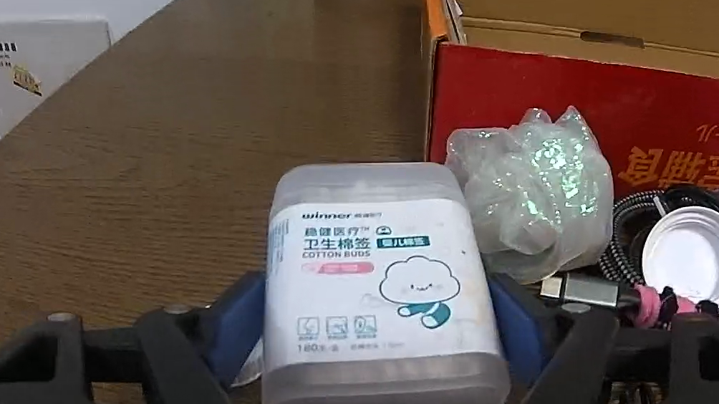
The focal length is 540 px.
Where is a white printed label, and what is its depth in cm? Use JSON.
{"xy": [361, 279], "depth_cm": 13.8}
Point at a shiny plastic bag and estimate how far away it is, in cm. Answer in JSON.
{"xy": [536, 182], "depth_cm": 16.3}
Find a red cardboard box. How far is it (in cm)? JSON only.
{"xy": [711, 104], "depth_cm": 18.5}
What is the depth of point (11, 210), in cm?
21.4
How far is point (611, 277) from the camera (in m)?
0.171
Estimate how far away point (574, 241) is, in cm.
16.3
